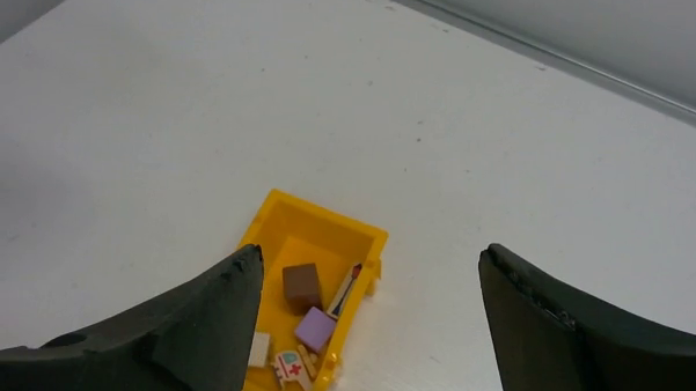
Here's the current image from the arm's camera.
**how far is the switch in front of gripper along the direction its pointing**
I can't spot any switch.

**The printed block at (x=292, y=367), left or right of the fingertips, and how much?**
left 7.3 centimetres

